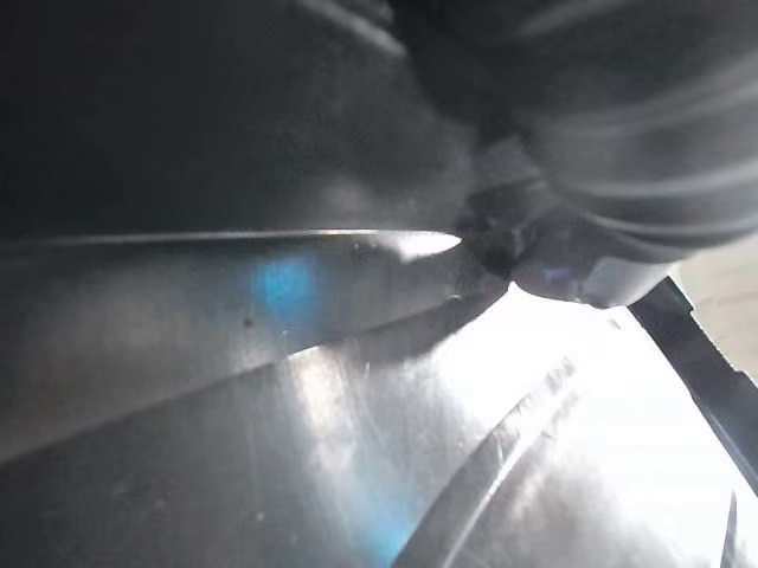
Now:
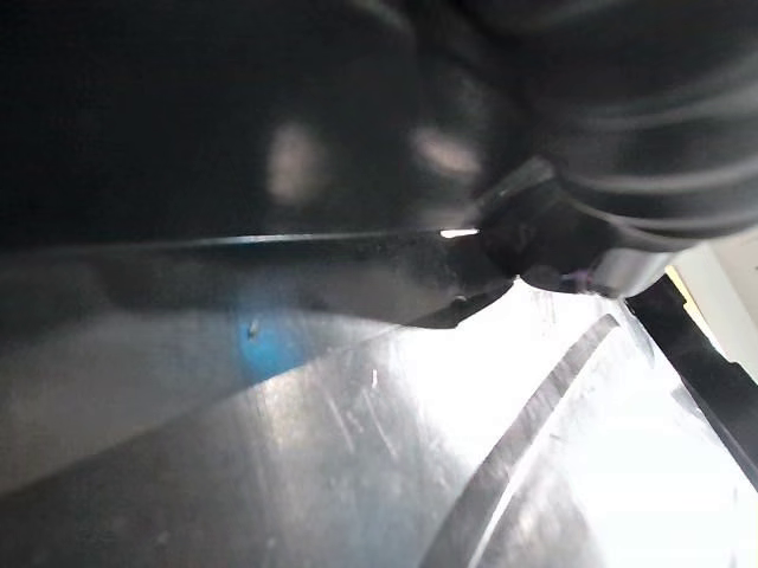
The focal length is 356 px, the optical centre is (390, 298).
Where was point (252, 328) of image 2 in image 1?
moved
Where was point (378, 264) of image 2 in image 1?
moved
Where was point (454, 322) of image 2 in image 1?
moved
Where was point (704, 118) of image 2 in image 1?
on the gripper
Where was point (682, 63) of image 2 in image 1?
on the gripper
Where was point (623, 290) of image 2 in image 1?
on the gripper
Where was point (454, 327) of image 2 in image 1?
moved
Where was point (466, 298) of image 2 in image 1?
moved
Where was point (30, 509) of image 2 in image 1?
on the gripper
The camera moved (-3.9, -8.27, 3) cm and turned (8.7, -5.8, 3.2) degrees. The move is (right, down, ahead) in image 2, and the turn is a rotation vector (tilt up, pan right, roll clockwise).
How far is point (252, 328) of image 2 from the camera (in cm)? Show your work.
Same point in image 1: it moved, so can't triangulate
Depth by eye ~ 6.1 cm
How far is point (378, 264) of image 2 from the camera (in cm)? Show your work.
Same point in image 1: it moved, so can't triangulate
Depth by eye ~ 7.9 cm
